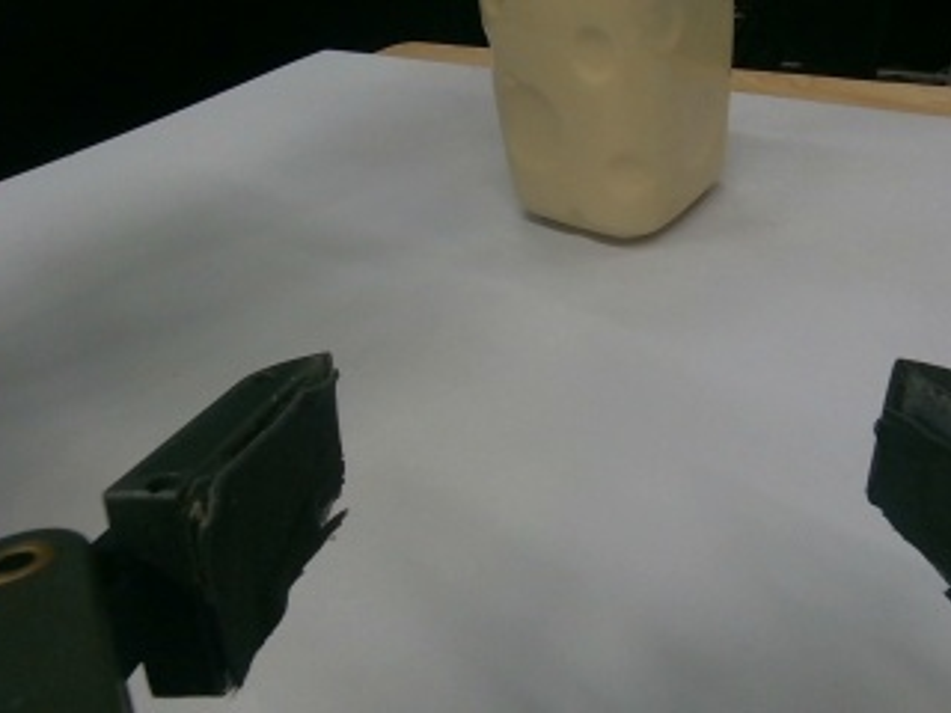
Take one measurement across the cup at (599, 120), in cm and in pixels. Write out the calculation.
True span ≈ 9.8 cm
Edge pixels: (500, 120), (726, 120)
Apparent span = 726 − 500 = 226 px
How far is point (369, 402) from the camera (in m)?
0.232
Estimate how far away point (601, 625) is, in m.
0.159
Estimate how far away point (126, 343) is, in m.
0.283
